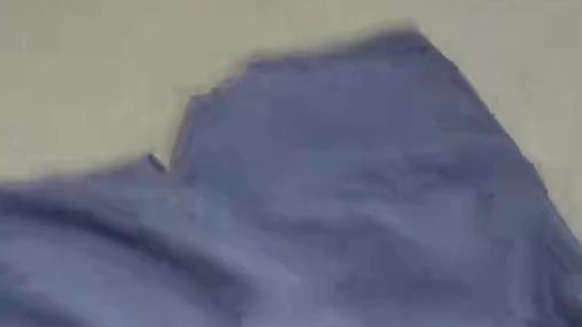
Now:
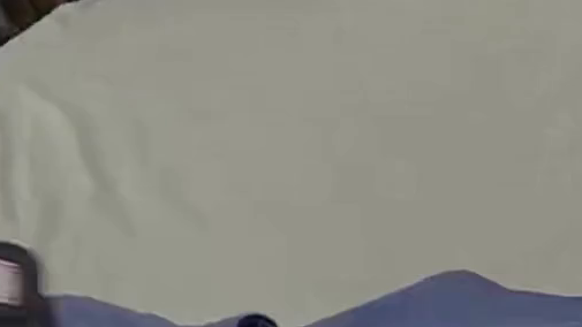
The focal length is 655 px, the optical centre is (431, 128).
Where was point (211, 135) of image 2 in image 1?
out of view
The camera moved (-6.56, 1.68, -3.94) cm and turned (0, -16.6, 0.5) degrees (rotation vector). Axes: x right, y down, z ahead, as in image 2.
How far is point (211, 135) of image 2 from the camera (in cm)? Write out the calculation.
Same point in image 1: out of view, so can't triangulate
Depth ≈ 56.3 cm
